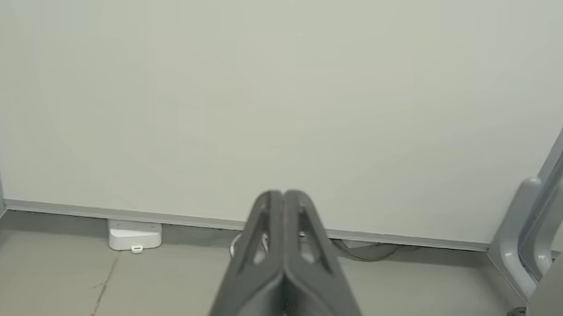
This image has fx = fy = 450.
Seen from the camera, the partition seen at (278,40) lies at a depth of 0.685 m.
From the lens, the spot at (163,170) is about 0.778 m away.
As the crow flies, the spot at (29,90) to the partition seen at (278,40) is 0.388 m.
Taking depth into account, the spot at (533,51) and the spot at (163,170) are 0.644 m apart.
